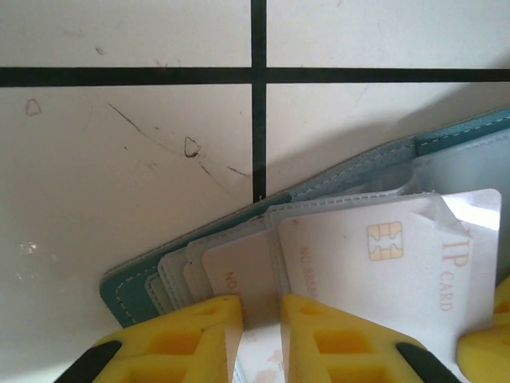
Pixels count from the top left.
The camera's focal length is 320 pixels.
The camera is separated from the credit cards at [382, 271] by 0.087 metres.
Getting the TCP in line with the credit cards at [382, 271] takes 0.034 metres right and 0.014 metres up.
